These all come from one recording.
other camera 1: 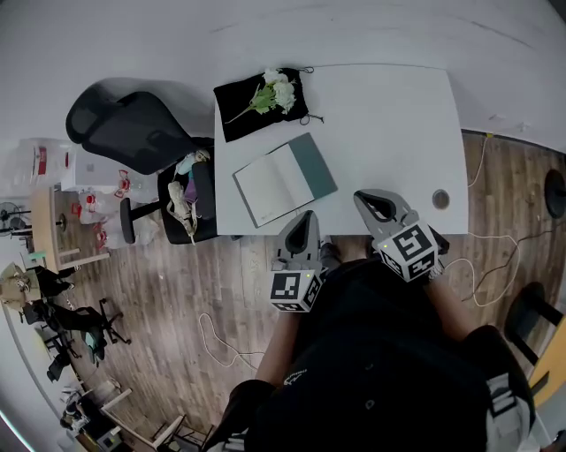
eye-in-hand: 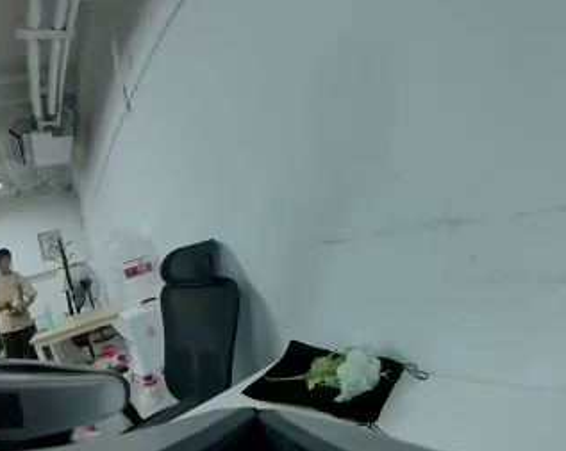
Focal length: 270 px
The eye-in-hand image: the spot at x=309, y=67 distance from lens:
63.3 cm.
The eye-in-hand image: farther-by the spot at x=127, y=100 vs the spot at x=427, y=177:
112.4 cm.
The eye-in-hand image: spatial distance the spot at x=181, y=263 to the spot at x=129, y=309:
75.9 cm.
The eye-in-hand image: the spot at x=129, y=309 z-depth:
147.2 cm.
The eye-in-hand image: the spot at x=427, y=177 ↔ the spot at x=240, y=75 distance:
63.3 cm.
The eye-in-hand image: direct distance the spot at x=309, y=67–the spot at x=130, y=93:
143.7 cm.
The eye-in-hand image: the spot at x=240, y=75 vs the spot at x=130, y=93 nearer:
The spot at x=240, y=75.
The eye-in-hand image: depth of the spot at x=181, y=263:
106.7 cm.
